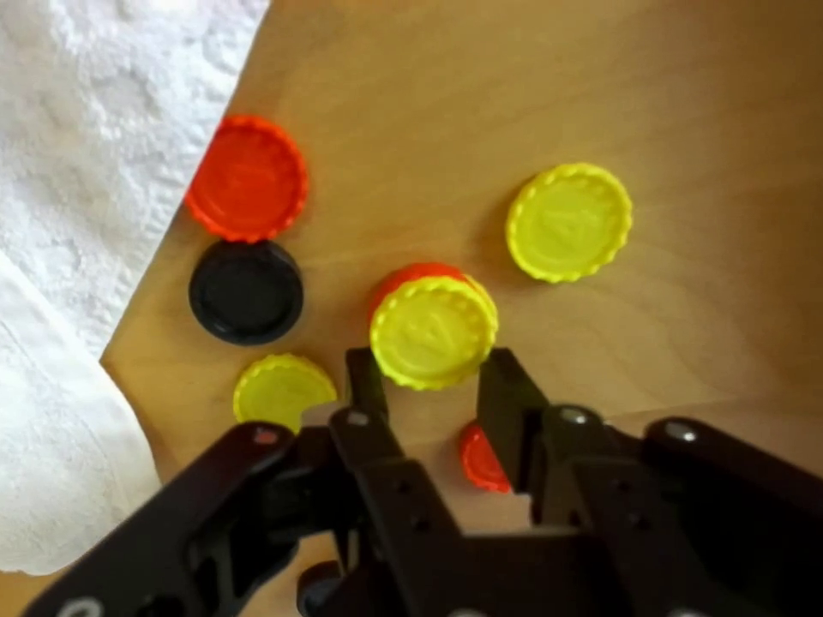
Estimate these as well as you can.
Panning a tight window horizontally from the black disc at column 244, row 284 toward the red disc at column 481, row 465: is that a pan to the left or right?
right
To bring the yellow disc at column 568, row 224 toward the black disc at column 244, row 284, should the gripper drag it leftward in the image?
yes
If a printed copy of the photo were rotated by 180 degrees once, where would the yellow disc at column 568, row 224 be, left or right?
left
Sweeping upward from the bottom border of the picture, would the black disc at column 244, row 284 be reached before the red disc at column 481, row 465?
no
